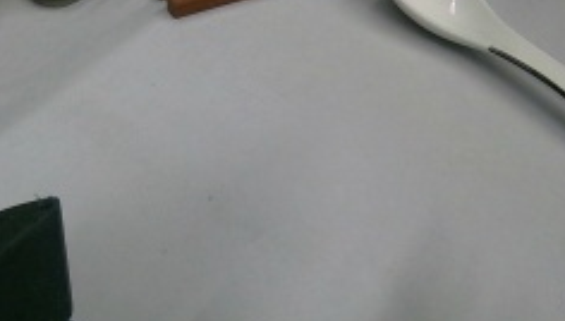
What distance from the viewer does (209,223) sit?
14.8 cm

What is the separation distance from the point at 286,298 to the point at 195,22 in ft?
0.38

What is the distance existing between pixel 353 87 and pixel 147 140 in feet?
0.25

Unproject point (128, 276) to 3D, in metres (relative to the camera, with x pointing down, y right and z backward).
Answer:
(0.030, -0.040, -0.134)

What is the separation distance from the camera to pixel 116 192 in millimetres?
150

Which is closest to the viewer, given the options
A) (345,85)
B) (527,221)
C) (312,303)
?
(312,303)

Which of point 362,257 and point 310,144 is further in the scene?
point 310,144

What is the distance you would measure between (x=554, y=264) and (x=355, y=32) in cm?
11.4

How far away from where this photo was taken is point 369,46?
20.9cm

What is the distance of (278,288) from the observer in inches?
5.42

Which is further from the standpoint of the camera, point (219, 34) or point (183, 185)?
point (219, 34)

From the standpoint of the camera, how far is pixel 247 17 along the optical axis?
0.689 feet

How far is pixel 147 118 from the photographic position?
0.554 feet

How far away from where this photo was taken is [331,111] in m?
0.18

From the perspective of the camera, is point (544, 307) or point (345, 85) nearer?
point (544, 307)

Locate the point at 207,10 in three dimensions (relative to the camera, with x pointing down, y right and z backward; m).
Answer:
(-0.060, -0.030, -0.209)

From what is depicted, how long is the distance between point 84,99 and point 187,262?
2.73 inches

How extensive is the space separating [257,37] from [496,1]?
0.12 m

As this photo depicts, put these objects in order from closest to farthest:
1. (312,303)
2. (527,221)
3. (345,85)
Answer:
1. (312,303)
2. (527,221)
3. (345,85)

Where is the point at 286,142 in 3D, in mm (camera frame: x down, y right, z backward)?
(-6, 1, -171)

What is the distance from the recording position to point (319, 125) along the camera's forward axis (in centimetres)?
17.8

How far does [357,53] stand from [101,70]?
96mm

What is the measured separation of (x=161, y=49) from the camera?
191 millimetres
